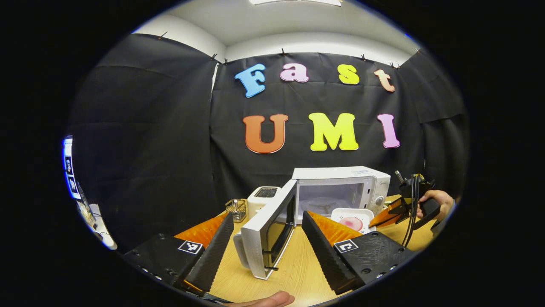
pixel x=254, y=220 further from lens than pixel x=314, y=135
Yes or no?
no

